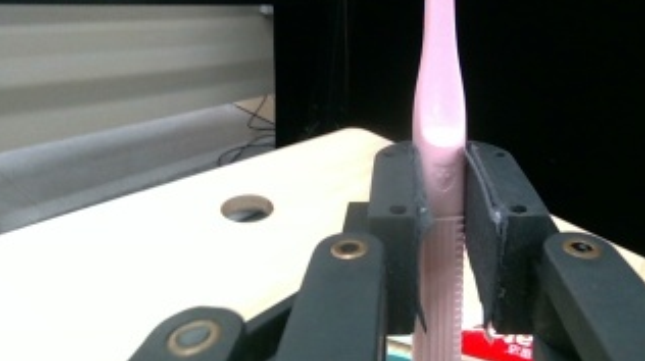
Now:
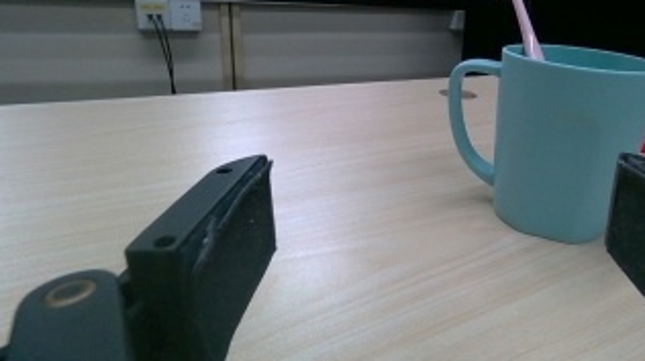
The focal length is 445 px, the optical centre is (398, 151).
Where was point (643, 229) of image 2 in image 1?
on the gripper
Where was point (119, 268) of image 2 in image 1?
out of view
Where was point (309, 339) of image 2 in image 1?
out of view
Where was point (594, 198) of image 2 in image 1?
out of view
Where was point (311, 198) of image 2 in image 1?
out of view
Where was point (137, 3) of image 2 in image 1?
out of view
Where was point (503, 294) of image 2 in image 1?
out of view
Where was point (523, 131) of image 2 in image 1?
out of view
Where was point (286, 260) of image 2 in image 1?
out of view
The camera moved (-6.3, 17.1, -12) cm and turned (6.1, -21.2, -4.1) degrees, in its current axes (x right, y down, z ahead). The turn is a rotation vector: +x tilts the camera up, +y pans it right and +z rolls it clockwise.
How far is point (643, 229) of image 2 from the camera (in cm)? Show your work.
Same point in image 1: it moves with the camera, so can't triangulate
Depth by eye ≈ 8.8 cm
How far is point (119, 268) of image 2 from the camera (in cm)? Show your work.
Same point in image 1: out of view, so can't triangulate
Depth by eye ≈ 20.4 cm
